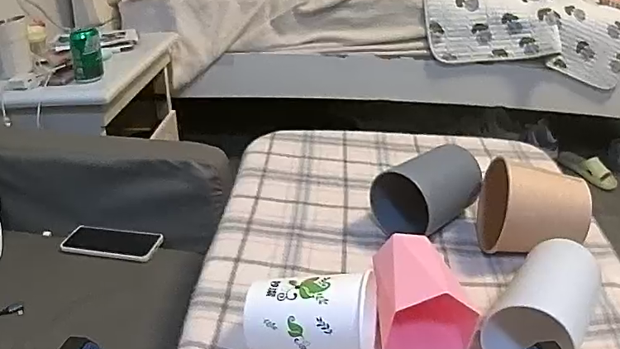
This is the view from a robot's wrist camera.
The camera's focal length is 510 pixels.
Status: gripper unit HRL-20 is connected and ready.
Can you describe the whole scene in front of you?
I see a plaid-covered surface with a group of containers in white, pink, grey and tan, most of them lying on their sides. To the left is a dark grey seat with a phone on it, next to a white nightstand holding a green can. A bed with pale bedding is in the background, and a light green slipper is on the floor to the right.

how wide is the grey cup near 425,188, more than 3cm? True or false?
true

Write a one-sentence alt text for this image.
Several cup-like containers sit on a plaid-covered surface in a room with a bed and a nightstand.

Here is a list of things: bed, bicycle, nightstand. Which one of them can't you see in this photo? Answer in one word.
Bicycle

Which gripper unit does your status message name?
Gripper unit HRL-20

